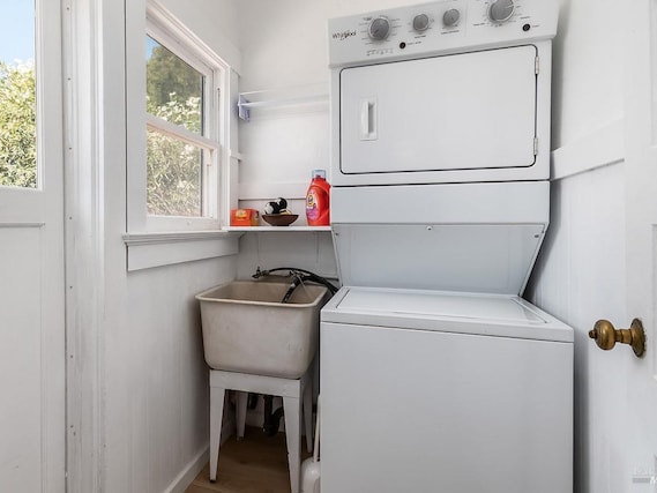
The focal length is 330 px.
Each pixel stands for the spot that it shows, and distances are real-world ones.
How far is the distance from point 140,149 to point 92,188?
0.29 m

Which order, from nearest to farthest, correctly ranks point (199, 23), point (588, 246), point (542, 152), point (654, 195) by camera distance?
point (654, 195) → point (588, 246) → point (542, 152) → point (199, 23)

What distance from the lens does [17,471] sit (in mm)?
997

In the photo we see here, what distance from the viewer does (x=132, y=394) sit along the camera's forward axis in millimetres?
1317

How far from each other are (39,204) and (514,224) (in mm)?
1712

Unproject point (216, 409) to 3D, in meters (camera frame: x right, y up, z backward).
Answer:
(-0.60, -0.87, -1.71)

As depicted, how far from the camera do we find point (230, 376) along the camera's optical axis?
1.70m

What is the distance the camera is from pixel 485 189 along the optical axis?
132 cm

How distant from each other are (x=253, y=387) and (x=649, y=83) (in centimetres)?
177

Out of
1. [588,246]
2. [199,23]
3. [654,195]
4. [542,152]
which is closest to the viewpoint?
[654,195]

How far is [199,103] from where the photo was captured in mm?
1950

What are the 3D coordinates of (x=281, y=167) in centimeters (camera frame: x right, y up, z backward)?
(-32, 53, -217)

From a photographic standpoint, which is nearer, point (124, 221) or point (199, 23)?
point (124, 221)

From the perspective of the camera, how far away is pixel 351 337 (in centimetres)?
123

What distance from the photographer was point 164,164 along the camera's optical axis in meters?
1.65

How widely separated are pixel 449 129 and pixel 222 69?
1.50 meters

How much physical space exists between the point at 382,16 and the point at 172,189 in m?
1.30

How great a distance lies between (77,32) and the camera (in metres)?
1.14

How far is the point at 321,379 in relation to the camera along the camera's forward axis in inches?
49.4

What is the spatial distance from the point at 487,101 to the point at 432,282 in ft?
2.62

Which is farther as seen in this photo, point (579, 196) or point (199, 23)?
point (199, 23)

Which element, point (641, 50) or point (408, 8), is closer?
point (641, 50)

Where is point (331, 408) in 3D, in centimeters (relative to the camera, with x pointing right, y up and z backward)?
(1, -61, -124)
